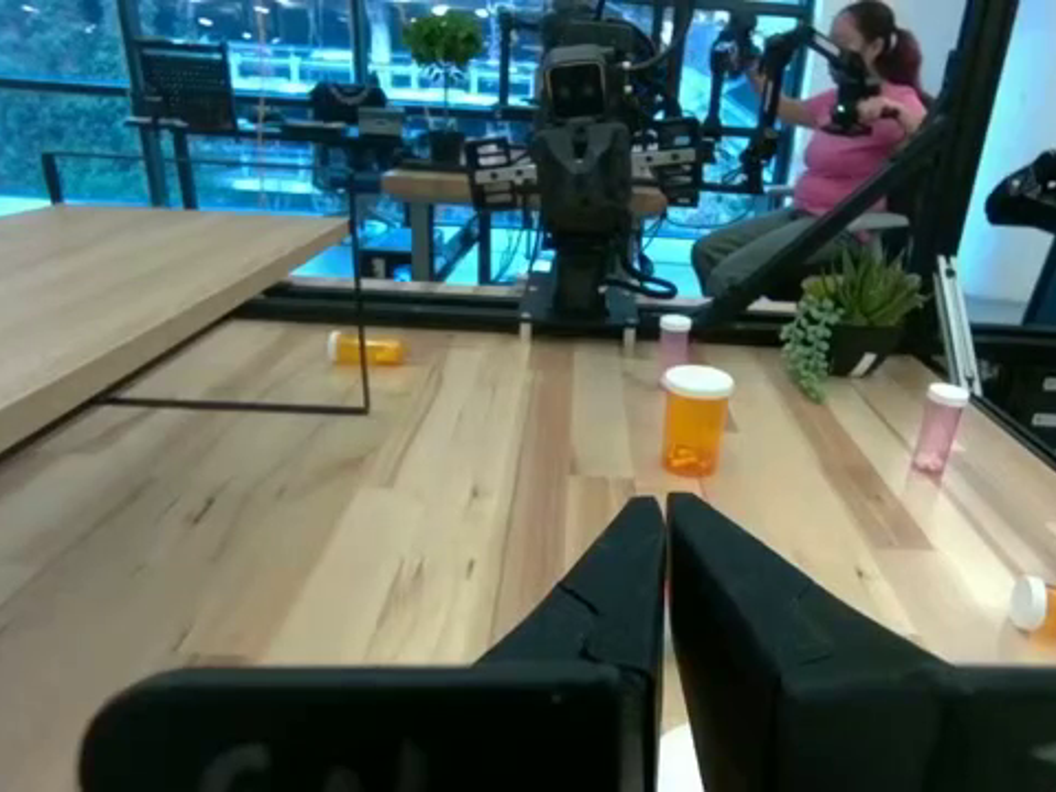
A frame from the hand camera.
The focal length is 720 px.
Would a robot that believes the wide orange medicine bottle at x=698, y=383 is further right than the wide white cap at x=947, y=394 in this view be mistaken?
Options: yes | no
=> yes
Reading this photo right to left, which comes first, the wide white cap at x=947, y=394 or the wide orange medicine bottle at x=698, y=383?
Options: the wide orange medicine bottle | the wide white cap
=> the wide white cap
